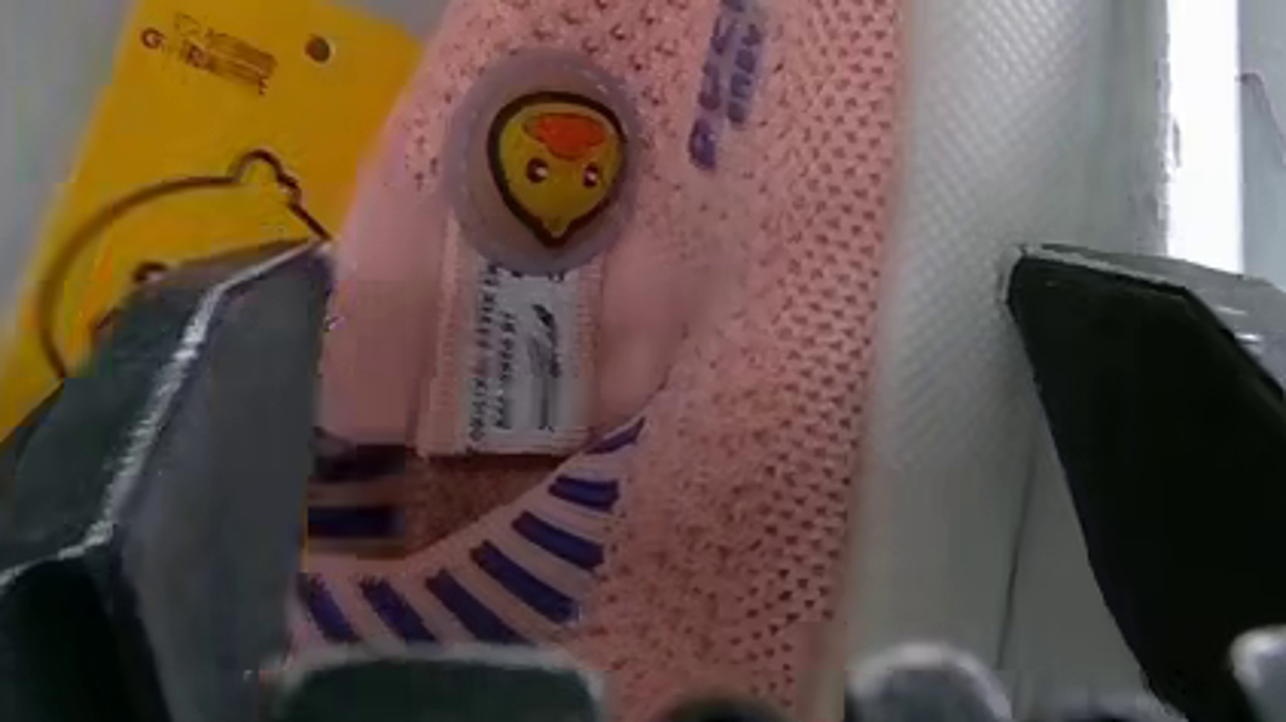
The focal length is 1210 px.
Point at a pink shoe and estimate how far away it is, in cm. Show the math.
Position in the image: (738, 117)
Opposite edges: (424, 60), (1077, 180)
Apparent size = √((1077 - 424)² + (180 - 60)²) = 664 px
True size ≈ 6.9 cm
Depth = focal length · true size / apparent size = 1210 · 6.9 / 664 = 12.6 cm
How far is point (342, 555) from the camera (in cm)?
11.0
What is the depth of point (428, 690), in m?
0.055
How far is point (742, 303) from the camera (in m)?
0.104
